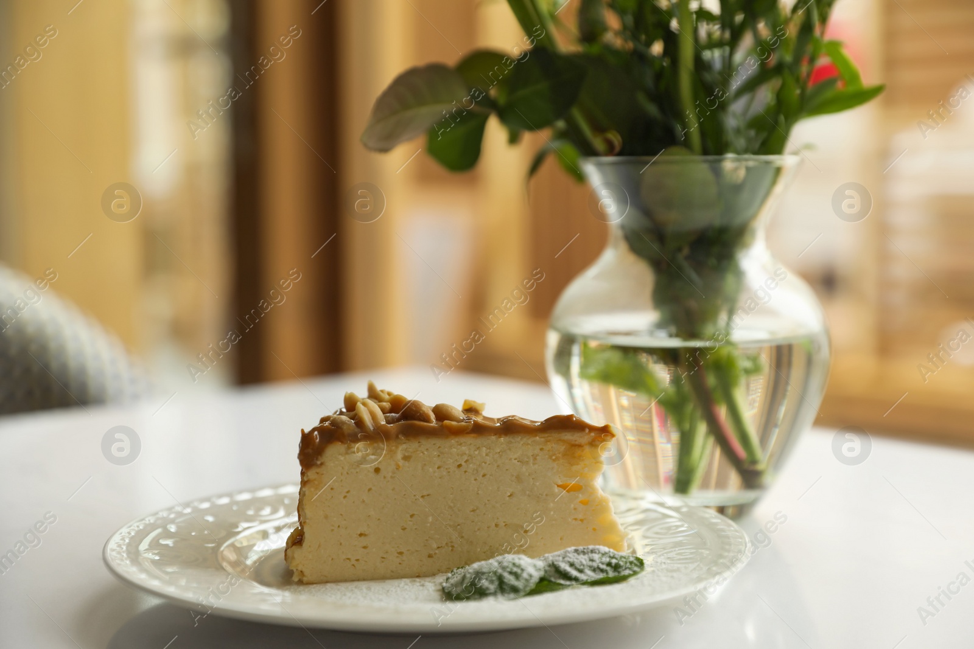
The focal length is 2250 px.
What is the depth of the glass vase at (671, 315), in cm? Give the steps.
Opposite edges: (730, 156), (730, 517)
Real size ≈ 16.1 cm
Size in pixels = 517 − 156 = 361 px
Distance from the camera = focal length × real size / size in pixels = 2250 × 16.1 / 361 = 100.3 cm
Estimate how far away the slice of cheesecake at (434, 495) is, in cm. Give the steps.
Opposite edges: (283, 553), (623, 531)
Real size ≈ 14.2 cm
Size in pixels = √((623 − 283)² + (553 − 531)²) = 341 px
Distance from the camera = focal length × real size / size in pixels = 2250 × 14.2 / 341 = 93.7 cm
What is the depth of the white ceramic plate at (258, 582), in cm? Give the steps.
Opposite edges: (103, 550), (737, 570)
Real size ≈ 25.5 cm
Size in pixels = √((737 − 103)² + (570 − 550)²) = 634 px
Distance from the camera = focal length × real size / size in pixels = 2250 × 25.5 / 634 = 90.5 cm
